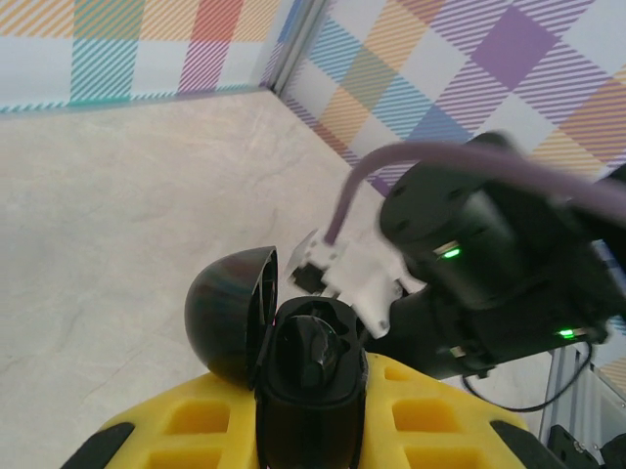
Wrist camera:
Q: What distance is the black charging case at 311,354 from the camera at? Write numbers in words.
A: seven centimetres
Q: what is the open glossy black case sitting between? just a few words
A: the yellow gripper fingers
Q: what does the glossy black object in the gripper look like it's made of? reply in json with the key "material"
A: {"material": "plastic"}
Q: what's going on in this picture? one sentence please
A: a yellow gripper holds a glossy black case with its rounded lid open, while a black robot arm with green lights holds a white piece with a purple cable next to it, over a pale surface with colorful checkered walls behind.
